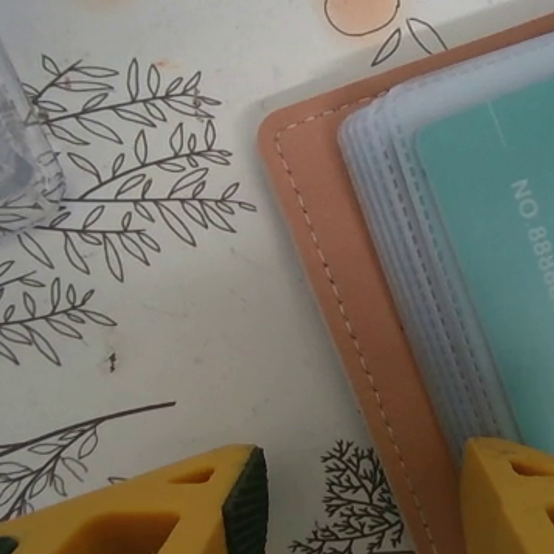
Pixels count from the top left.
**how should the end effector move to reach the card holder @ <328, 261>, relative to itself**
Left: 1 centimeter, up: 3 centimeters, forward: 2 centimeters

